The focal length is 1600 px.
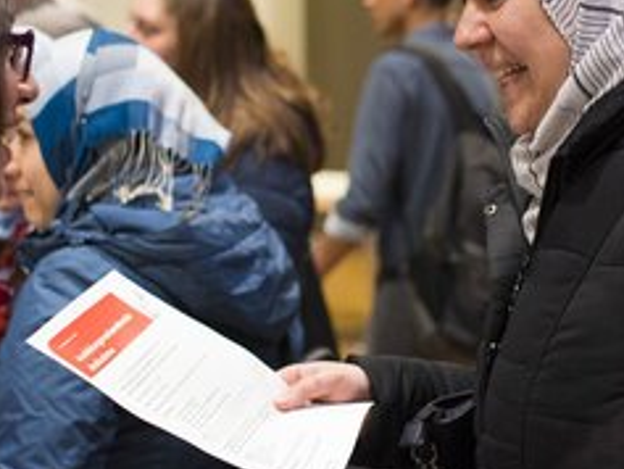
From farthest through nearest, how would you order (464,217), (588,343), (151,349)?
1. (464,217)
2. (151,349)
3. (588,343)

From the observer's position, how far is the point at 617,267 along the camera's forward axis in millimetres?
1511

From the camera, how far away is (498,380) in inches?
63.0

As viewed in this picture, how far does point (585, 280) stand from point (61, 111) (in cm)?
101

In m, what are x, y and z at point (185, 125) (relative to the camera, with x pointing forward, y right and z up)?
(2.26, -0.18, 0.15)

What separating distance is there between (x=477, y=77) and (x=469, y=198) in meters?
0.35

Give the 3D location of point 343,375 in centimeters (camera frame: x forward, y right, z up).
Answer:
(188, 4, -16)

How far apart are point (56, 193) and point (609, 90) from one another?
0.98 meters

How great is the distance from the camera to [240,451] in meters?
1.71

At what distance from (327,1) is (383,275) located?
1896 millimetres

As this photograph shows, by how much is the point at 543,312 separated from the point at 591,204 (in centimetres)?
12

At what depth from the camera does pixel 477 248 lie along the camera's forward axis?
397 cm

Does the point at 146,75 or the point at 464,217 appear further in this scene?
the point at 464,217

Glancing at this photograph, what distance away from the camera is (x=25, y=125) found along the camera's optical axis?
2351 mm

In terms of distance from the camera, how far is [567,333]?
1.53 meters

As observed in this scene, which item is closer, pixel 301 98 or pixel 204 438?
pixel 204 438

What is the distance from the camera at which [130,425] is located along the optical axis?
2.06m

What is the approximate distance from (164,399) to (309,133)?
5.02 feet

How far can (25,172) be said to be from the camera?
2333mm

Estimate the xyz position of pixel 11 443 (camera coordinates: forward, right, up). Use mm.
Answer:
(1995, -364, -253)

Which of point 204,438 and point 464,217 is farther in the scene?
point 464,217

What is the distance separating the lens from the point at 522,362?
1572 millimetres

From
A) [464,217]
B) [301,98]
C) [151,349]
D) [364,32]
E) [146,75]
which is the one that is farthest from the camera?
[364,32]
